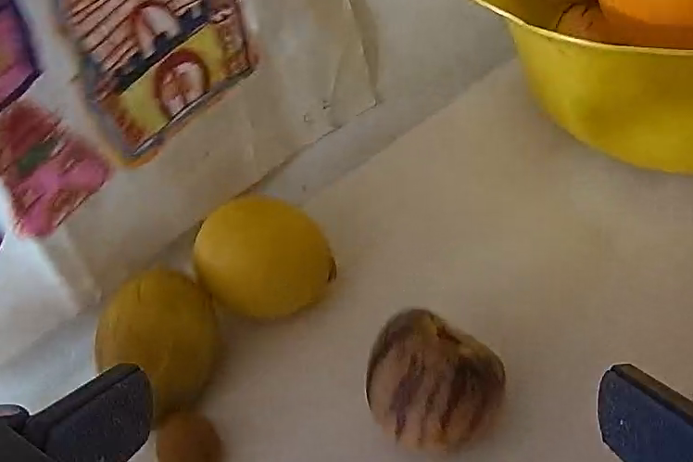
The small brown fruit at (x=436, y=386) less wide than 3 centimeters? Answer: Nope.
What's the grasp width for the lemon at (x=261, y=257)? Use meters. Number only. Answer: 0.058
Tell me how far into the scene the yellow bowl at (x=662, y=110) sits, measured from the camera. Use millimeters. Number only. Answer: 264
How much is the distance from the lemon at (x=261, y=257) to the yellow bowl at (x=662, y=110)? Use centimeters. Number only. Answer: 17.8
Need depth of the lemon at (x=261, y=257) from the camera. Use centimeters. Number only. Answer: 29.1
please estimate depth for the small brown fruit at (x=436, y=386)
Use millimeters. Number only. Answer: 227
